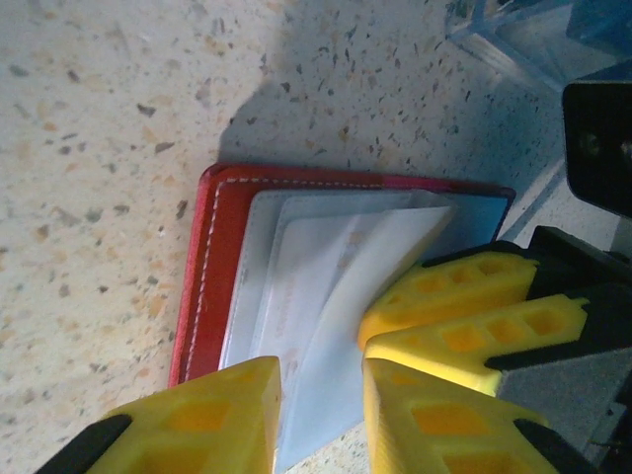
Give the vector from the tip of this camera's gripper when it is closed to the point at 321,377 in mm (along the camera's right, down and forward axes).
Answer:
(1, 15, 42)

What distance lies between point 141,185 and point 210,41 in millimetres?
31

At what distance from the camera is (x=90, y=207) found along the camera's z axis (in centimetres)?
7.1

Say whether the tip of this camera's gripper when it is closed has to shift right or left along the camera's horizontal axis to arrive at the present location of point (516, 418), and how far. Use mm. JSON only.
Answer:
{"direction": "right", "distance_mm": 32}

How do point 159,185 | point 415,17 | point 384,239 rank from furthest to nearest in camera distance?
point 384,239
point 415,17
point 159,185

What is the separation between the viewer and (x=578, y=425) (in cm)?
10.1

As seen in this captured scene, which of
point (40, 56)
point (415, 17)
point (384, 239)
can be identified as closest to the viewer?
point (40, 56)

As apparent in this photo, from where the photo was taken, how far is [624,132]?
11.0cm

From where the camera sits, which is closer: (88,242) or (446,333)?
(88,242)

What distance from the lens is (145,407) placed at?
0.066m

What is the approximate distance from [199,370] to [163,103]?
0.066 m

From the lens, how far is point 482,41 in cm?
12.2

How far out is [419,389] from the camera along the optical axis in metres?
0.073

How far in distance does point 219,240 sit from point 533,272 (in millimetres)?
105

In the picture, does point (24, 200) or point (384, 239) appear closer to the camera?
point (24, 200)

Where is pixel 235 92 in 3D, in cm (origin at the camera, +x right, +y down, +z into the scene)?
(-1.7, -3.0, 7.9)

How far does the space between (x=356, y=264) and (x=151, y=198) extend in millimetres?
64

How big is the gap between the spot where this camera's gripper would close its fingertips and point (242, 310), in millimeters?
26

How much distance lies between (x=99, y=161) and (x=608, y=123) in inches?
5.37

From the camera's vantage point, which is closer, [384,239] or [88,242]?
[88,242]

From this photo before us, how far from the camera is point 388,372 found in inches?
3.14

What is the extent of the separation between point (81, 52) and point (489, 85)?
129 mm

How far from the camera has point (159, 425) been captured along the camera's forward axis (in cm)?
6.2

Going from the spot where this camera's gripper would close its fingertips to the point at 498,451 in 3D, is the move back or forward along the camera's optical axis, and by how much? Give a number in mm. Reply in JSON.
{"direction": "back", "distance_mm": 37}

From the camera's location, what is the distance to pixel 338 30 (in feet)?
0.289

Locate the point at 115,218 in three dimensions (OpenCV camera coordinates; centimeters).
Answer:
(-3.9, -0.3, 7.5)

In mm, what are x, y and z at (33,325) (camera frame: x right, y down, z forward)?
(-55, 17, 74)
